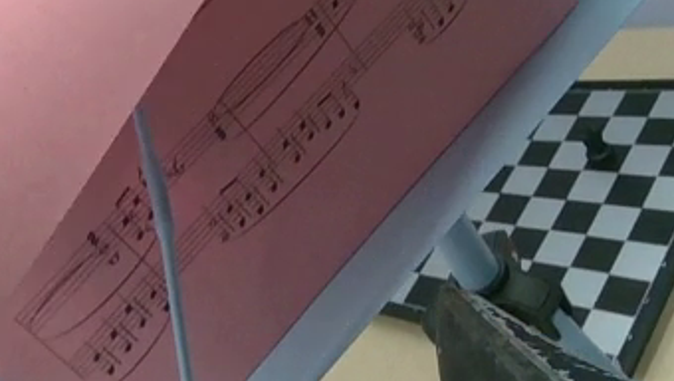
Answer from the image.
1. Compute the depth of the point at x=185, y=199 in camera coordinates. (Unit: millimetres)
Roughly 234 millimetres.
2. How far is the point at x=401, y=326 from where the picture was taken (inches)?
Approximately 33 inches.
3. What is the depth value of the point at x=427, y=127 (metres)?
Approximately 0.27 metres.
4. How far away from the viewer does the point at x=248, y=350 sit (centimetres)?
Depth: 25 centimetres.
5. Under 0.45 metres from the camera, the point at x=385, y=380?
No
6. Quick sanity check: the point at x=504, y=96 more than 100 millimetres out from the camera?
Yes
